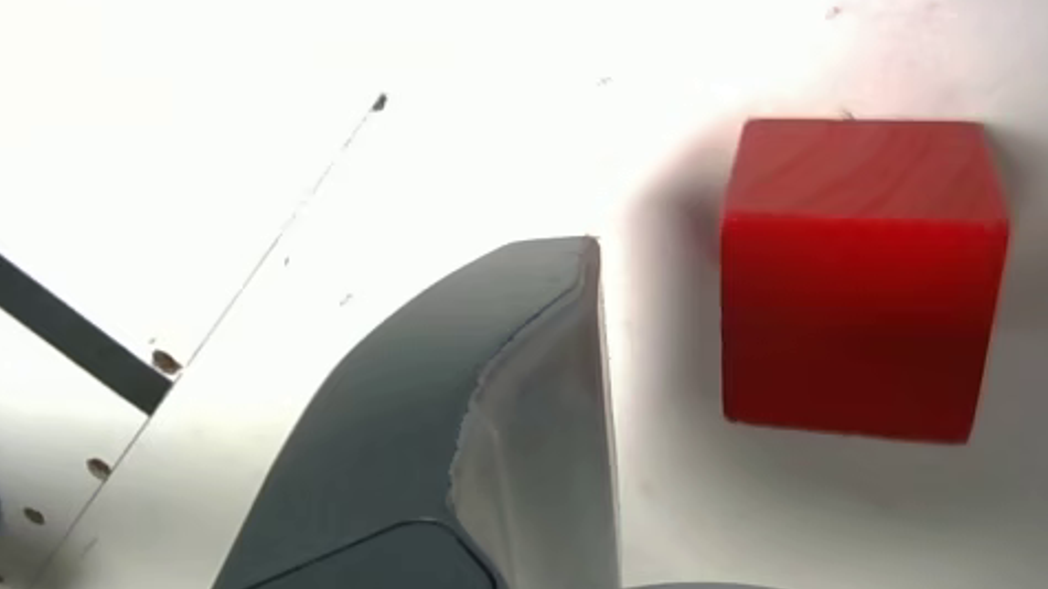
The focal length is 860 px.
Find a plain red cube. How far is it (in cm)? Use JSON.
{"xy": [861, 274], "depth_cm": 12.4}
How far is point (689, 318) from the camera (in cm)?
18.6
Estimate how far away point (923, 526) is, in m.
0.201
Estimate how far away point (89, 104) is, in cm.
19.5
